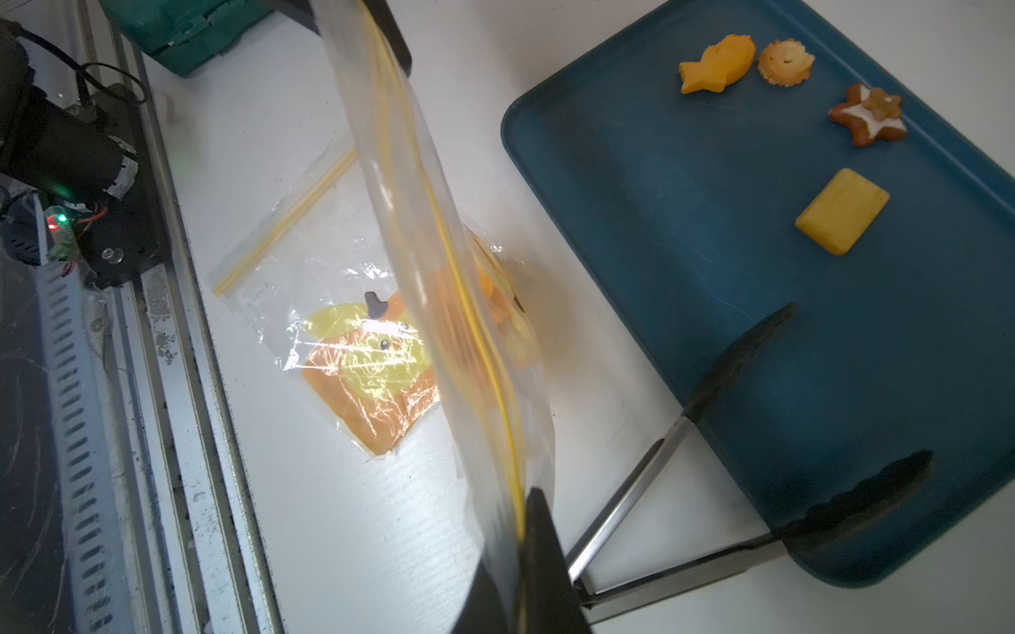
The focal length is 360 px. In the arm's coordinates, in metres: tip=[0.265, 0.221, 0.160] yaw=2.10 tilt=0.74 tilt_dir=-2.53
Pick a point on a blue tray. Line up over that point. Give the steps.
Blue tray: pixel (674, 183)
Going straight down, the gripper lands at: (533, 457)
Gap right in the picture ≈ 0.109 m
Gap up in the picture ≈ 0.186 m
Picture right, in the arm's axes = (cos(yaw), sin(yaw)) = (cos(2.10), sin(2.10)) = (-0.505, 0.863)
Picture up, in the arm's axes = (-sin(yaw), cos(yaw)) = (-0.863, -0.505)
Move = gap right · picture right + gap up · picture up = 0.109 · (-0.505, 0.863) + 0.186 · (-0.863, -0.505) = (-0.216, 0.000) m
Goal = tip + move = (0.265, 0.221) + (-0.216, 0.000) = (0.049, 0.221) m
Distance to move = √((-0.216)² + 0.000²) = 0.216 m
Lined up already (within 0.02 m)? 0.216 ≥ 0.02, so no
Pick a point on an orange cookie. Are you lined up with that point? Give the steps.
Orange cookie: pixel (784, 62)
Going straight down, the gripper lands at: (533, 457)
Gap right in the picture ≈ 0.199 m
Gap up in the picture ≈ 0.277 m
Picture right, in the arm's axes = (cos(yaw), sin(yaw)) = (cos(2.10), sin(2.10)) = (-0.505, 0.863)
Picture up, in the arm's axes = (-sin(yaw), cos(yaw)) = (-0.863, -0.505)
Move = gap right · picture right + gap up · picture up = 0.199 · (-0.505, 0.863) + 0.277 · (-0.863, -0.505) = (-0.340, 0.032) m
Goal = tip + move = (0.265, 0.221) + (-0.340, 0.032) = (-0.075, 0.253) m
Distance to move = √((-0.340)² + 0.032²) = 0.342 m
Lined up (within 0.02 m)? 0.342 ≥ 0.02, so no
